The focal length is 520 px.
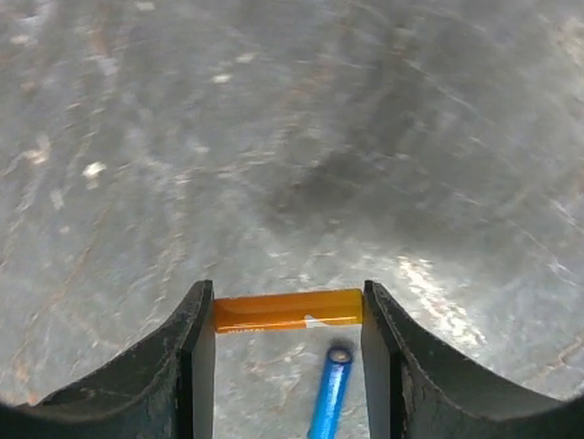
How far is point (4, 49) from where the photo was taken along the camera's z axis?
0.187 m

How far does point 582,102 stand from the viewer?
138mm

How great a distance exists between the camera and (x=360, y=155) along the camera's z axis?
0.529ft

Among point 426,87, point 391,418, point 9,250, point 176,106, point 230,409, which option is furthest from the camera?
point 9,250

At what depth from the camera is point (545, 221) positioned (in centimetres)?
15.1

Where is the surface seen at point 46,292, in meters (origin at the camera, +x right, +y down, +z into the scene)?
(-0.106, 0.032, 0.224)

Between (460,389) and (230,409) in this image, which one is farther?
(230,409)

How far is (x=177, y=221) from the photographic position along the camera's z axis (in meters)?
0.190

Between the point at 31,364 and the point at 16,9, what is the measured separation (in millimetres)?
157

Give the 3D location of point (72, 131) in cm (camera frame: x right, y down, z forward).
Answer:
(-8.1, -3.2, 19.1)

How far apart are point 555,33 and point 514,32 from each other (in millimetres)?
10

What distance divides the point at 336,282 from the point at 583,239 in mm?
78

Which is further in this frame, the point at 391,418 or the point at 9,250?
the point at 9,250

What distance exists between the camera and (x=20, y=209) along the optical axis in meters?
0.212

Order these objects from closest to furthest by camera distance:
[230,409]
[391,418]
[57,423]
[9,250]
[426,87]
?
[57,423] < [391,418] < [230,409] < [426,87] < [9,250]

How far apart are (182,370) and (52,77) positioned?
0.452ft

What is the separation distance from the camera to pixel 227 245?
7.36 inches

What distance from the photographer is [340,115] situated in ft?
0.521

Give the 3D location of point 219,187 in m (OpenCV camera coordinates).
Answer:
(-0.025, -0.011, 0.180)

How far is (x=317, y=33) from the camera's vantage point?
0.153 meters

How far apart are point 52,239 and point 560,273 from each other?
0.189 metres

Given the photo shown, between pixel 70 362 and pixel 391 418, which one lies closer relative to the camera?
pixel 391 418
